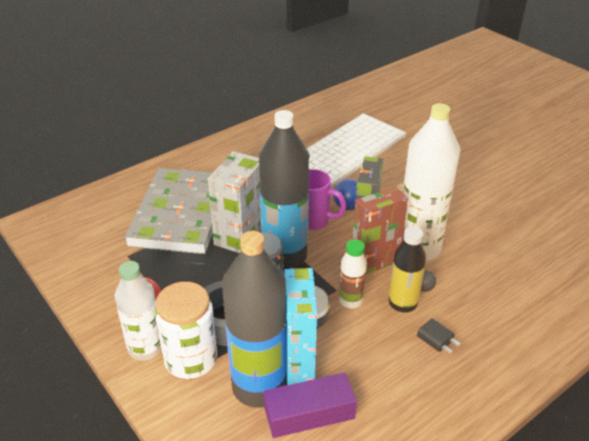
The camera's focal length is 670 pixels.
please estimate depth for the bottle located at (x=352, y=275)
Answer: 115.1 cm.
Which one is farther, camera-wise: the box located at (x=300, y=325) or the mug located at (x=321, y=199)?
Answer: The mug.
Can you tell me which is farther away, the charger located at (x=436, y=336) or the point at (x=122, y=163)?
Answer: The point at (x=122, y=163).
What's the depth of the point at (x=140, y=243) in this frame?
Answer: 131.6 cm.
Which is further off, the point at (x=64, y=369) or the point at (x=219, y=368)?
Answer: The point at (x=64, y=369).
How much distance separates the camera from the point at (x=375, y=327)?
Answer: 116.9 cm.
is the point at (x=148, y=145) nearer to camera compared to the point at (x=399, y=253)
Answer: No.
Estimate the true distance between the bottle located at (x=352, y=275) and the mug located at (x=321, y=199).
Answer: 22.2 cm.
